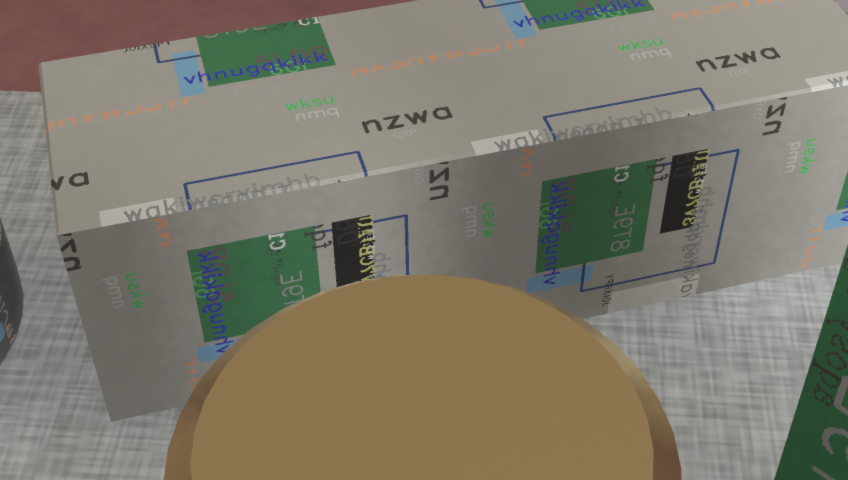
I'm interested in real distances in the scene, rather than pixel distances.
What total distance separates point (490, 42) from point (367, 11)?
3.4cm

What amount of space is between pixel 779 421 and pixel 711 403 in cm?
1.7

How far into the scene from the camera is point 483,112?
0.989 feet

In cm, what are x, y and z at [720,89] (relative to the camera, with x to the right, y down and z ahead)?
(7.1, -3.6, 30.7)

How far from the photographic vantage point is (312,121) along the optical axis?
0.983ft

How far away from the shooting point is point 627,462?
0.160 metres

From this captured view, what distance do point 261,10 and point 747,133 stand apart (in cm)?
168.6

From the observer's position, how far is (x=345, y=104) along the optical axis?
304 millimetres

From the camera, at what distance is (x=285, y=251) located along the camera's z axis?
11.65 inches

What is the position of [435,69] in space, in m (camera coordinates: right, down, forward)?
(0.003, -0.042, 0.314)

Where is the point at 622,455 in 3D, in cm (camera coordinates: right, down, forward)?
(2.5, 2.7, 16.0)

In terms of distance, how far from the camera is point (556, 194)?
1.009ft

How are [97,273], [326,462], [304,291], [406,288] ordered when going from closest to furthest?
[326,462] < [406,288] < [97,273] < [304,291]

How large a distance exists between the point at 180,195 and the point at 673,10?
136 millimetres

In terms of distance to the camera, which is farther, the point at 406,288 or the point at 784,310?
the point at 784,310

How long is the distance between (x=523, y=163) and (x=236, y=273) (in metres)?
0.071

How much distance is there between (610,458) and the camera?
0.160m

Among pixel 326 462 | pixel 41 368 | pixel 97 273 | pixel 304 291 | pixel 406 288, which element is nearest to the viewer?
pixel 326 462

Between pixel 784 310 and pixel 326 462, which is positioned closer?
pixel 326 462

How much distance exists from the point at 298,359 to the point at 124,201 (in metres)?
0.122

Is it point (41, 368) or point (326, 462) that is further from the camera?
point (41, 368)

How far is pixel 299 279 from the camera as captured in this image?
30.4cm

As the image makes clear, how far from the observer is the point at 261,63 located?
0.316 metres
